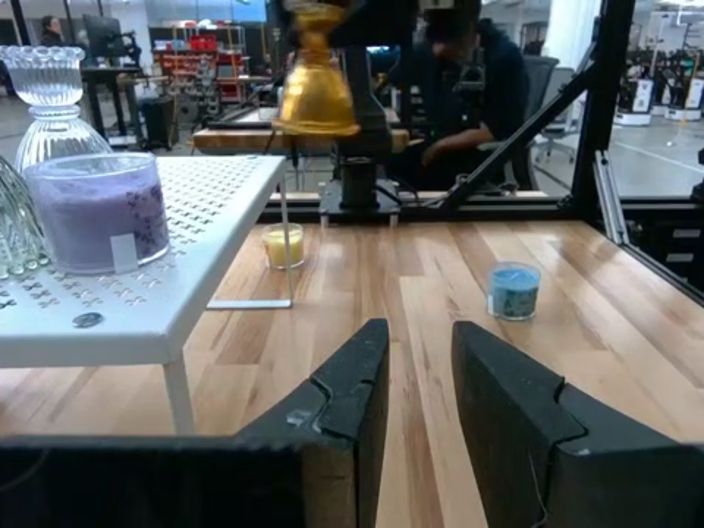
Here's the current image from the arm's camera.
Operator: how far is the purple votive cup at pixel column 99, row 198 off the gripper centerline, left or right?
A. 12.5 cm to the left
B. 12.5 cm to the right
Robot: A
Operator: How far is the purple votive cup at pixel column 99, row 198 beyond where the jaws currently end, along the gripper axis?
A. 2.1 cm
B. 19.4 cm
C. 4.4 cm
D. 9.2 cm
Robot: D
